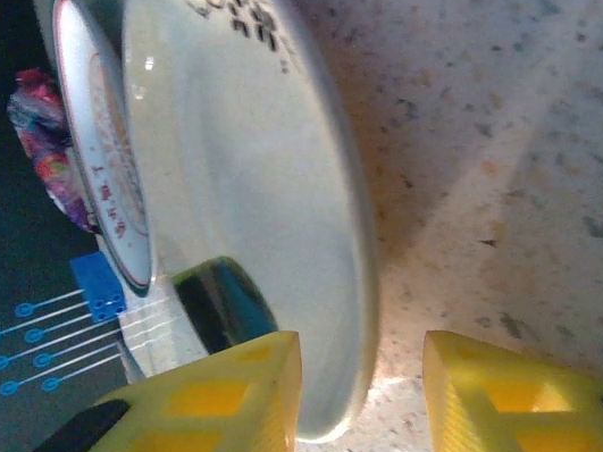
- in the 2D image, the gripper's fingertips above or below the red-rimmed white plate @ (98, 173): below
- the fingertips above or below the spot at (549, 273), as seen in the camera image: below
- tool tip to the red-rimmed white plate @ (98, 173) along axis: 227 millimetres
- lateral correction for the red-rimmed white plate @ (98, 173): left
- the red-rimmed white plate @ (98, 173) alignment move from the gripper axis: left: 191 millimetres; down: 60 millimetres
